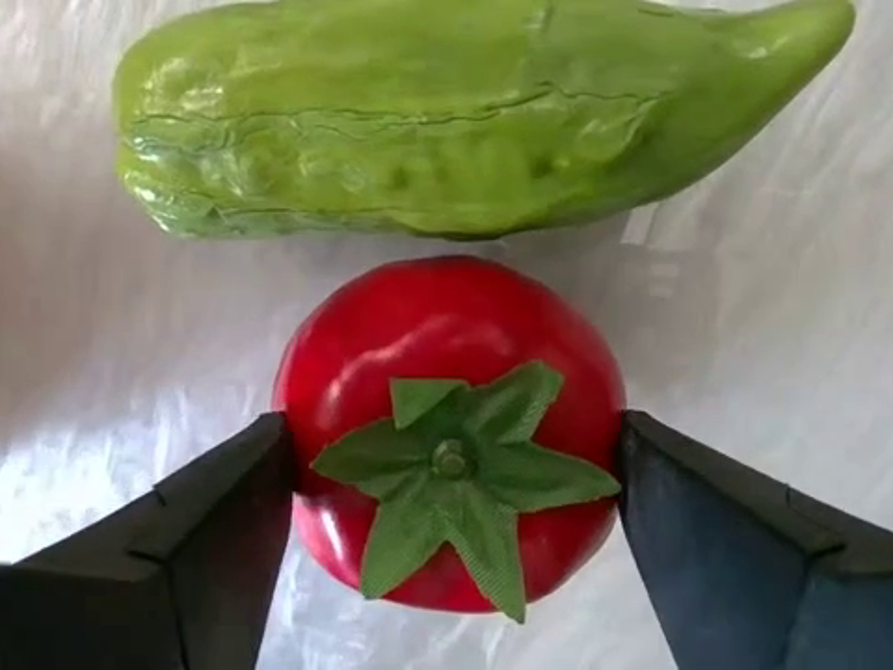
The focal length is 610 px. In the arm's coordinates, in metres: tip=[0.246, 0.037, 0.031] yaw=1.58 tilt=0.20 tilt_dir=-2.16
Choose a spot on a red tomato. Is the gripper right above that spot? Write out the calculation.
Red tomato: pixel (454, 410)
Spot straight below the gripper: (457, 445)
Offset right in the image: about 0.000 m
Offset up in the image: about 0.014 m
Image right, in the arm's axes = (cos(yaw), sin(yaw)) = (cos(1.58), sin(1.58)) = (-0.009, 1.000)
Image up, in the arm's axes = (-sin(yaw), cos(yaw)) = (-1.000, -0.009)
Move = offset right * image right + offset up * image up = 0.000 * (-0.009, 1.000) + 0.014 * (-1.000, -0.009) = (-0.014, 0.000) m
Target = tip + move = (0.246, 0.037) + (-0.014, 0.000) = (0.232, 0.037) m
Length of the move = sqrt((-0.014)^2 + 0.000^2) = 0.014 m
Lined up (within 0.02 m)? 0.014 < 0.02, so yes
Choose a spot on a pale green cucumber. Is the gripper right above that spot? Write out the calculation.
Pale green cucumber: pixel (454, 120)
Spot straight below the gripper: (457, 445)
Offset right in the image: about -0.001 m
Offset up in the image: about 0.055 m
Image right, in the arm's axes = (cos(yaw), sin(yaw)) = (cos(1.58), sin(1.58)) = (-0.009, 1.000)
Image up, in the arm's axes = (-sin(yaw), cos(yaw)) = (-1.000, -0.009)
Move = offset right * image right + offset up * image up = -0.001 * (-0.009, 1.000) + 0.055 * (-1.000, -0.009) = (-0.055, -0.001) m
Target = tip + move = (0.246, 0.037) + (-0.055, -0.001) = (0.191, 0.036) m
Length of the move = sqrt((-0.055)^2 + (-0.001)^2) = 0.055 m
Lined up (within 0.02 m)? 0.055 >= 0.02, so no
